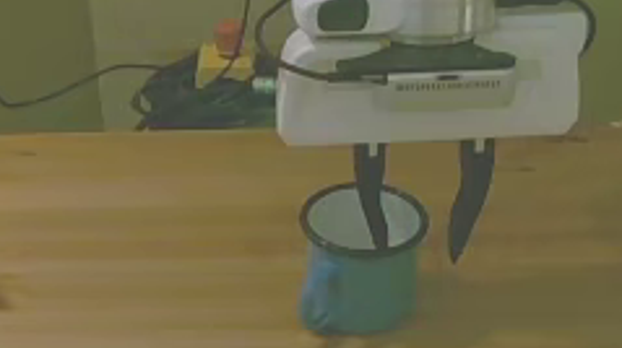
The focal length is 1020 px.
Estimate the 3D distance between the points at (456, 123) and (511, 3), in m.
0.083
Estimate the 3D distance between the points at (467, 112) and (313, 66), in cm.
10.7
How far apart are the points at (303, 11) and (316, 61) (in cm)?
3.5
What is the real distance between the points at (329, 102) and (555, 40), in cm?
14.7
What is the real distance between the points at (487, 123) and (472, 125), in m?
0.010
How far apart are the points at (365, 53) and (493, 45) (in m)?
0.083
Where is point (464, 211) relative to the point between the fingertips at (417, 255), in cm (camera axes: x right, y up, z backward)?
2.7, 3.2, 2.8
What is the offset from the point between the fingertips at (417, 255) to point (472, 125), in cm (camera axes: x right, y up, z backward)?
2.3, 8.9, 6.3
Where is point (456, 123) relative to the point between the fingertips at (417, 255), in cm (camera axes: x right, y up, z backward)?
1.2, 9.0, 6.4
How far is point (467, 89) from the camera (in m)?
0.662
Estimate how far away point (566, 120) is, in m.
0.670
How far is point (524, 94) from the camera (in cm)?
66.3
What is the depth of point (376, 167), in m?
0.694
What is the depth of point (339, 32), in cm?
63.1
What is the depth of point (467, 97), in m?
0.664
